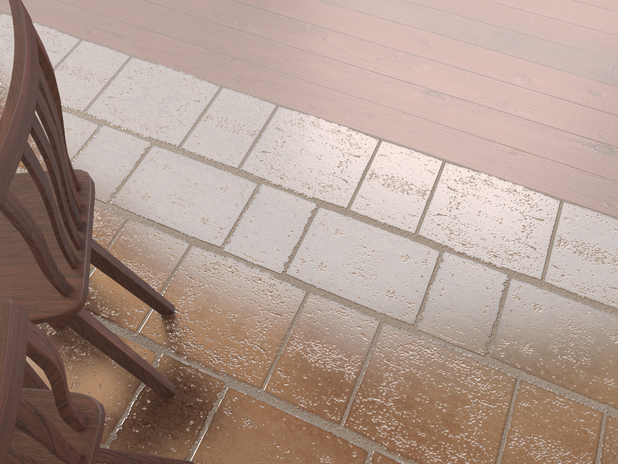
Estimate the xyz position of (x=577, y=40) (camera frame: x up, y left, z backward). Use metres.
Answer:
(0.99, -1.39, -2.77)

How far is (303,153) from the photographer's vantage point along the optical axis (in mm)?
2402

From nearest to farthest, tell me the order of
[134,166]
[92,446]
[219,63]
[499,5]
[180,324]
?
[92,446] < [180,324] < [134,166] < [219,63] < [499,5]

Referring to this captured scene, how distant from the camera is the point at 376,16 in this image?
2859mm

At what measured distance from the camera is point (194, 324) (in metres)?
2.01

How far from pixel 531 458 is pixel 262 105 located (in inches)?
71.9

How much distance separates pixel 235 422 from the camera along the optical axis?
1.83 meters

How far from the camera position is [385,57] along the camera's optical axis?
2.71m

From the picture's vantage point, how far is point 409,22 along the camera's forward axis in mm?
2833

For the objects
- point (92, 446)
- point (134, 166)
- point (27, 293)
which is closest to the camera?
point (92, 446)

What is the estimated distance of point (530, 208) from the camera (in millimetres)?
2261

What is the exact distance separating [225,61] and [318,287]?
131 cm

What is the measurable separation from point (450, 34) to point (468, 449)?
6.65 ft

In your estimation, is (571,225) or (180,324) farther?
(571,225)

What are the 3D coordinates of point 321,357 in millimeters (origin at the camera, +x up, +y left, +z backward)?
(-457, -45, -1943)

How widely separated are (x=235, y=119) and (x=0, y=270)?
59.0 inches

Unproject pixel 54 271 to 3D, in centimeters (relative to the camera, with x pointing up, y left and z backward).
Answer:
(-8, 50, -104)

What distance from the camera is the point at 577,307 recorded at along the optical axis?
2.04 meters

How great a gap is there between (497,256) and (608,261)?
0.44m

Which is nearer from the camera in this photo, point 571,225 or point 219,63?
point 571,225

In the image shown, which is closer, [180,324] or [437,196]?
[180,324]

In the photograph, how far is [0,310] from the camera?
632mm

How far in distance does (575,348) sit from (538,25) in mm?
1757
